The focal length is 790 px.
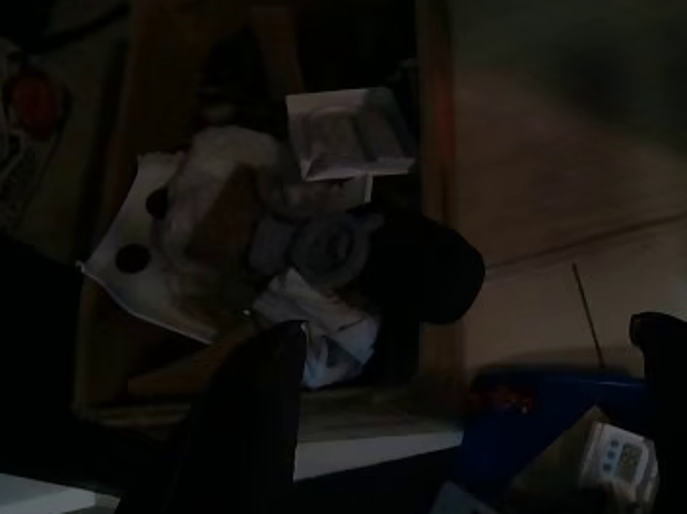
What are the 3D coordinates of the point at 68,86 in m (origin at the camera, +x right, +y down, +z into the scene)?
(-0.348, -0.218, 1.026)

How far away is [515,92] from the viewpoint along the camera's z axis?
2.613 feet

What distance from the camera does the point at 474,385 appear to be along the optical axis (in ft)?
2.24

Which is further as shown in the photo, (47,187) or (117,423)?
(47,187)

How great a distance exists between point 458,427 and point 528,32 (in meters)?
0.42

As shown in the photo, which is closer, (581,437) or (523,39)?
(581,437)

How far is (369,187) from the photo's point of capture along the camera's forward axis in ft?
2.03

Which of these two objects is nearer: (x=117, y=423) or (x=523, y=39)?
(x=117, y=423)

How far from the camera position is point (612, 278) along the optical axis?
68.7cm

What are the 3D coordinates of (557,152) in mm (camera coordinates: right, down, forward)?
(207, -101, 755)

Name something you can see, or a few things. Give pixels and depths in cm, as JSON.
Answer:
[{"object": "dustpan", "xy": [509, 400], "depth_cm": 66.0}]

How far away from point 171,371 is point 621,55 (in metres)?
0.52

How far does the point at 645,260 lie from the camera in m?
0.68

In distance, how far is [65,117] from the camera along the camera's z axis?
99.9 cm

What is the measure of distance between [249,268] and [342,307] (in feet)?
0.26

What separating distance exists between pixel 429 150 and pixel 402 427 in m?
0.23

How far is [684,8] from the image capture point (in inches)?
30.04

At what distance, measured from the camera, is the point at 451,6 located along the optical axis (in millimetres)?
859
